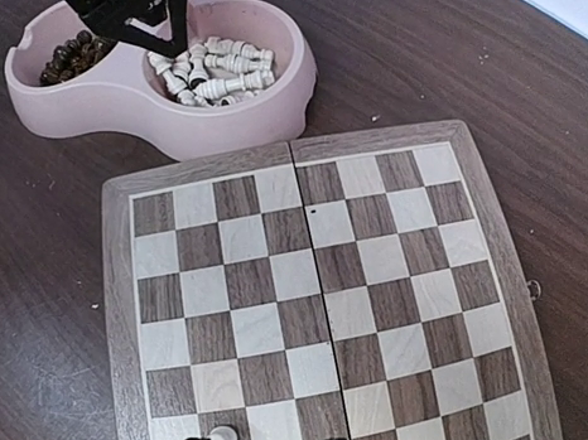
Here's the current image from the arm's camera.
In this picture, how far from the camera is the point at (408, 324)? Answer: Depth: 25.8 centimeters.
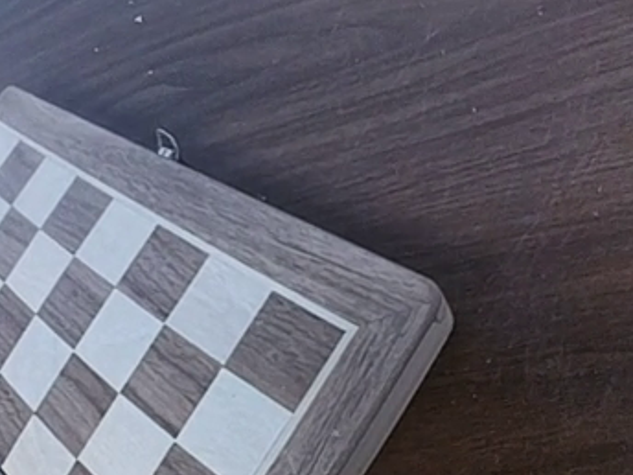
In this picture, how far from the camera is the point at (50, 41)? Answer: Depth: 38.5 centimeters.
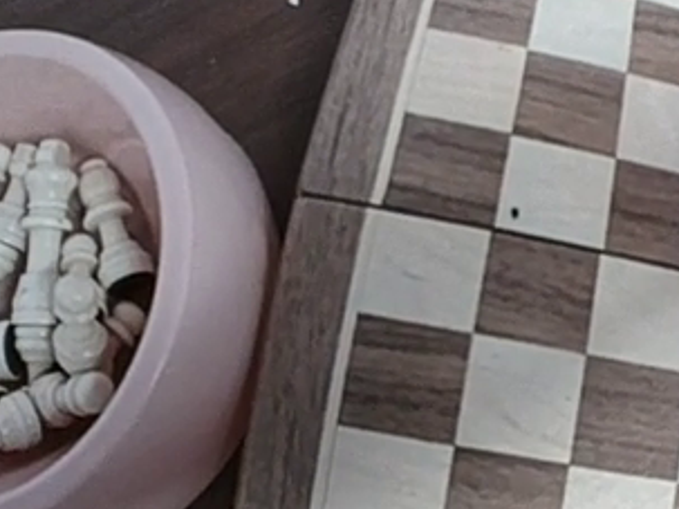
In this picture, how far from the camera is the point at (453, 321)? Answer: Depth: 19.5 centimeters.
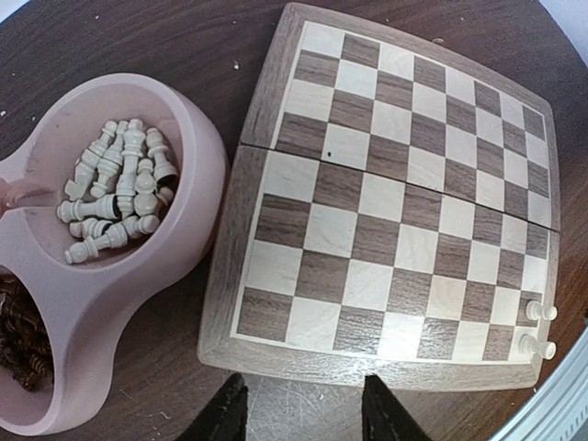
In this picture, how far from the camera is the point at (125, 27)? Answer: Depth: 22.2 centimeters.
